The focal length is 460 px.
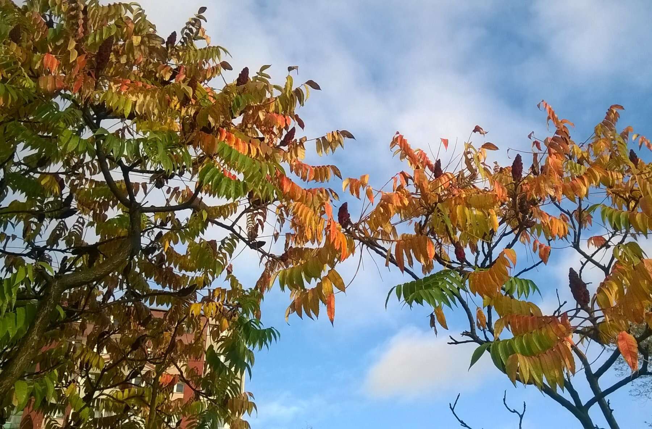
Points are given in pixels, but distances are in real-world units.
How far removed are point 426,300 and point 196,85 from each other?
288 cm

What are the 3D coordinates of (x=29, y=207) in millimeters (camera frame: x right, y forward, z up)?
(-3572, 5605, 81)

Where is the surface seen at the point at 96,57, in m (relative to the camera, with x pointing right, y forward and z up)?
(-1.99, 4.03, 1.36)

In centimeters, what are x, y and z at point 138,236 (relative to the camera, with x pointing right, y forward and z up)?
(-184, 457, -22)

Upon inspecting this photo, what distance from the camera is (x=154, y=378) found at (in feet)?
20.1

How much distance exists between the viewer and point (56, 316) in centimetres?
431

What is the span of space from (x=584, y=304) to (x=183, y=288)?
450 centimetres

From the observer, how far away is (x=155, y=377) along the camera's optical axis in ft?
19.5

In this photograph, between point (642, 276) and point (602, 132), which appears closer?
point (642, 276)

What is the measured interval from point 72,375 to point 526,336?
326 inches

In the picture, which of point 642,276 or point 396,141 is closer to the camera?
point 642,276

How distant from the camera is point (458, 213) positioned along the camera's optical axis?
158 inches

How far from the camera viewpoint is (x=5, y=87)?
3662 mm

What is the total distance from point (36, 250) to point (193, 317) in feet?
6.67

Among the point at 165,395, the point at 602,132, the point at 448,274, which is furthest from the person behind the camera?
the point at 165,395

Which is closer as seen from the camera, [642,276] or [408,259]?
[642,276]

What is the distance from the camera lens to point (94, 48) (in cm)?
455

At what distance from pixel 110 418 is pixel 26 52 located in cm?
436

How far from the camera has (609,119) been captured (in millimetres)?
5277

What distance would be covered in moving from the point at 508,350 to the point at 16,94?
4239 mm

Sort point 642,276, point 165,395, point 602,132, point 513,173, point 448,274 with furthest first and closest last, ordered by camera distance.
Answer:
point 165,395, point 602,132, point 513,173, point 448,274, point 642,276

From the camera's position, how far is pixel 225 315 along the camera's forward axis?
6.14 meters

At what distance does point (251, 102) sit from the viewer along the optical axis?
4359 mm
